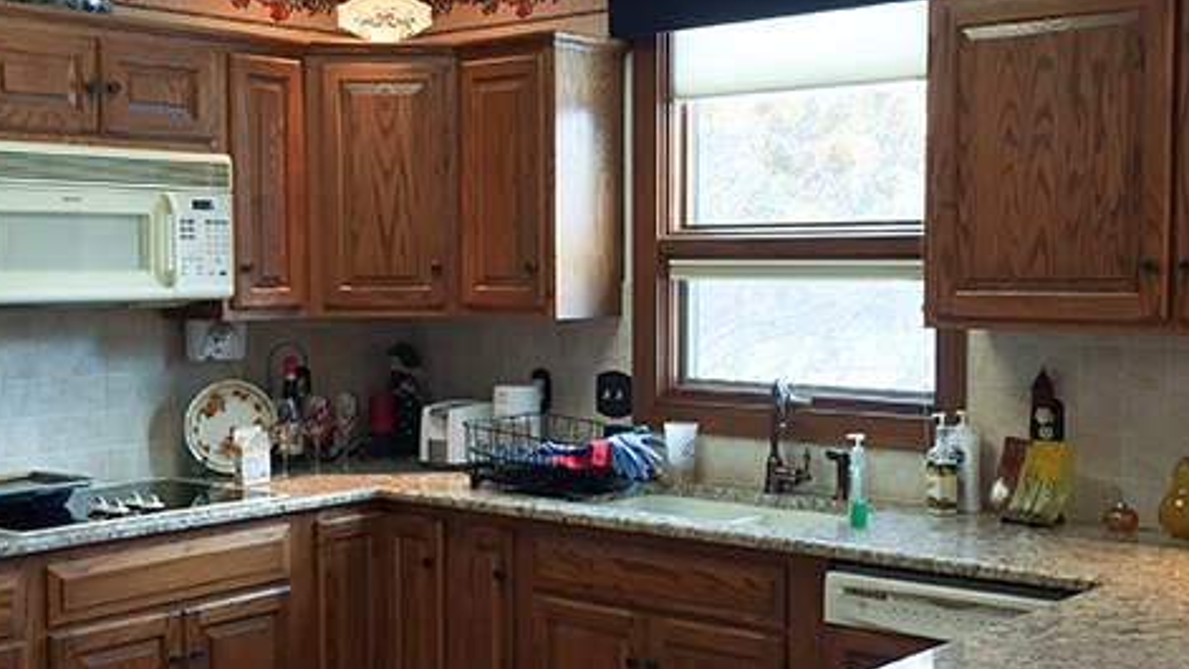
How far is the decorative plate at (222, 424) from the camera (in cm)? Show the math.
Endpoints: (256, 385), (195, 461)
Physical size ≈ 28.1 cm
Size in pixels = √((256 − 195)² + (461 − 385)²) = 97 px
Focal length ≈ 1540 px
Depth = focal length × physical size / size in pixels = 1540 × 28.1 / 97 = 446.1 cm
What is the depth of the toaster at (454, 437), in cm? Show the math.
Endpoints: (420, 415), (494, 415)
Physical size ≈ 21.4 cm
Size in pixels = 494 − 420 = 74 px
Depth = focal length × physical size / size in pixels = 1540 × 21.4 / 74 = 445.4 cm
